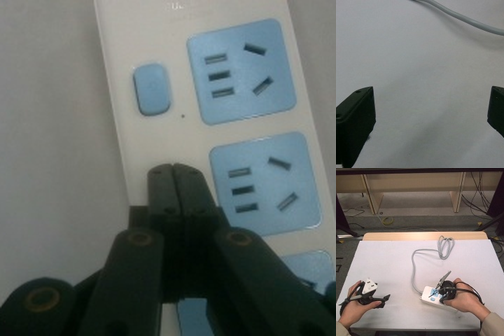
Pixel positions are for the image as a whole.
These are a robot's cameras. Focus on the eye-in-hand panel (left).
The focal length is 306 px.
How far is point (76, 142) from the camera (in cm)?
14.1
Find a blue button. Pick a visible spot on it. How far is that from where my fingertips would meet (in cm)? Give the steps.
Where the fingertips would meet: pixel (169, 185), depth ≈ 11.2 cm
Blue button: pixel (151, 88), depth ≈ 10.9 cm
Forward = object depth - fingertip depth = 10.9 - 11.2 = -0.3 cm
Right of the fingertips ≈ -0.6 cm
Down from the fingertips ≈ -3.5 cm
Total distance = √(forward² + right² + down²) = √((-0.3)² + (-0.6)² + (-3.5)²) = 3.6 cm
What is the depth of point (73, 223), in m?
0.140
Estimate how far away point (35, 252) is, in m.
0.141
